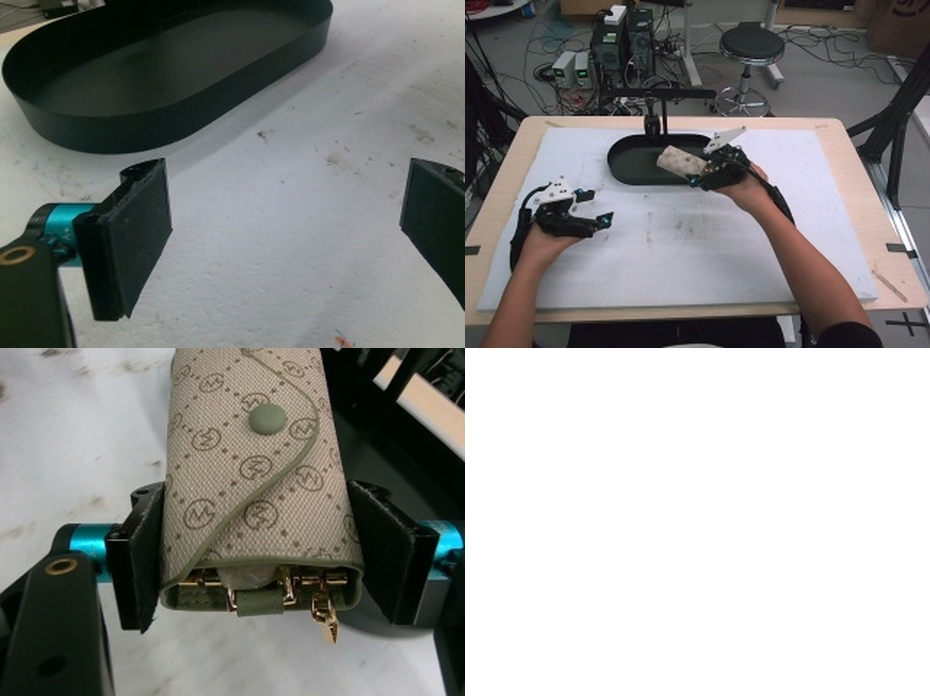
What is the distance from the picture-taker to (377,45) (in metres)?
0.324

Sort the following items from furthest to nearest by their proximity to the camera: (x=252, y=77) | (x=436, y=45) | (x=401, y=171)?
(x=436, y=45) > (x=252, y=77) > (x=401, y=171)

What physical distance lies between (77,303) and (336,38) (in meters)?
0.332

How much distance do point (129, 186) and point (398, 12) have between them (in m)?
0.447

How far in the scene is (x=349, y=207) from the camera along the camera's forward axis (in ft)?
0.584

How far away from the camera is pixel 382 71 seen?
288mm

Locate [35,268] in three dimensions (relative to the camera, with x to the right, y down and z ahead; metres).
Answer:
(-0.037, 0.018, 0.062)

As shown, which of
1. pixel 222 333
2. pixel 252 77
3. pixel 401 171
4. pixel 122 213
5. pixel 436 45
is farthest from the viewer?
pixel 436 45

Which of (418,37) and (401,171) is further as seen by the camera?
(418,37)

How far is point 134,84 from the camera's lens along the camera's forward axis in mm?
261

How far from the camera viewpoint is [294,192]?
185mm

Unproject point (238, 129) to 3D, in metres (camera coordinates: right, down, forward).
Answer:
(0.005, -0.031, 0.225)

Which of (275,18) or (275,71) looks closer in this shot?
(275,71)

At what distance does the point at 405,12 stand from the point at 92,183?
0.428 metres

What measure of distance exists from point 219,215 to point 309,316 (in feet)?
0.225

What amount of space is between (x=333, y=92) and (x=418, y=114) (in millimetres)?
69

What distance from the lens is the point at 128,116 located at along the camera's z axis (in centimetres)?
18.8

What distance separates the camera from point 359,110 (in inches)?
9.57

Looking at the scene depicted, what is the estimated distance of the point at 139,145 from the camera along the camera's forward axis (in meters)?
0.205

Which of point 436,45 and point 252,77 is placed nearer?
point 252,77

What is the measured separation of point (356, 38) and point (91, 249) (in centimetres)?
35.2

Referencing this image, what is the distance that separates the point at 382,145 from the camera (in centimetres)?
21.4

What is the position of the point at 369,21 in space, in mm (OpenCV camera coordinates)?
(165, -186, 371)
